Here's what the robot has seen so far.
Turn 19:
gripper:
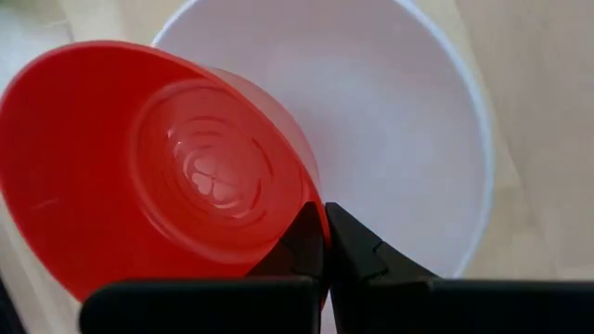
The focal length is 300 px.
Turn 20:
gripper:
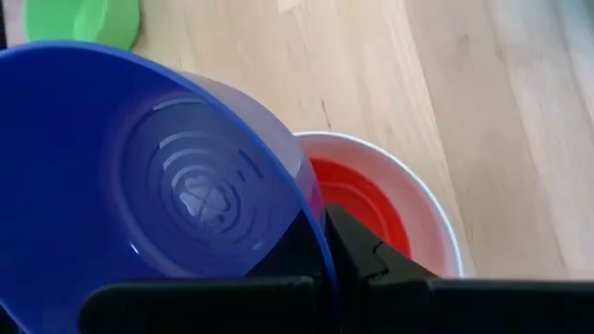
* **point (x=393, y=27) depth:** 21.5 centimeters
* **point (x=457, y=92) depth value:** 19.9 centimeters
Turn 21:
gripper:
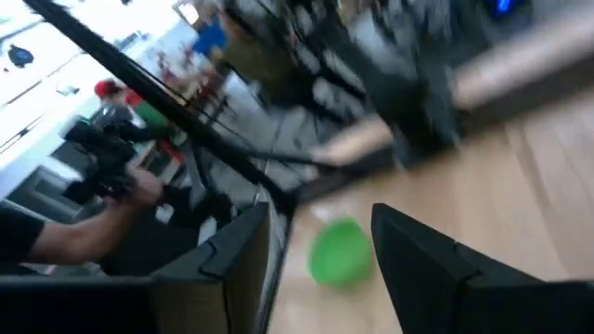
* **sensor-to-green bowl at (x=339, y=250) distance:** 54.1 centimeters
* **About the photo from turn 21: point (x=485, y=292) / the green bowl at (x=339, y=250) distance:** 50.7 centimeters
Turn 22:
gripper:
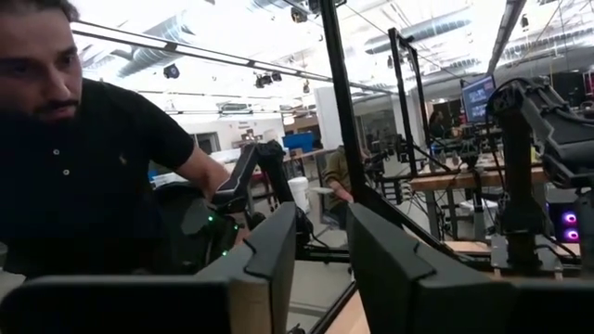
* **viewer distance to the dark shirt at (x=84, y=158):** 54.2 centimeters
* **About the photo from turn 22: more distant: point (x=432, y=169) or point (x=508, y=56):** point (x=508, y=56)
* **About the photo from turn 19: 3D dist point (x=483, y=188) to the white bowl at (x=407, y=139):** 4.4 centimeters
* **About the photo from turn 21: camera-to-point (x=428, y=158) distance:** 53.3 centimeters
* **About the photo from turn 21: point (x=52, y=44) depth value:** 354.6 centimeters
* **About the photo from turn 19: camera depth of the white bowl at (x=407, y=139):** 15.6 centimeters
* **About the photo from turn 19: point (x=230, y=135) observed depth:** 12.5 centimeters
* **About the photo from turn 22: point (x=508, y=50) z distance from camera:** 477.0 centimeters
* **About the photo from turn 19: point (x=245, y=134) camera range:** 12.3 centimeters
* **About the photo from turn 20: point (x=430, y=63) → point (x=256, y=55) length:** 13.7 centimeters
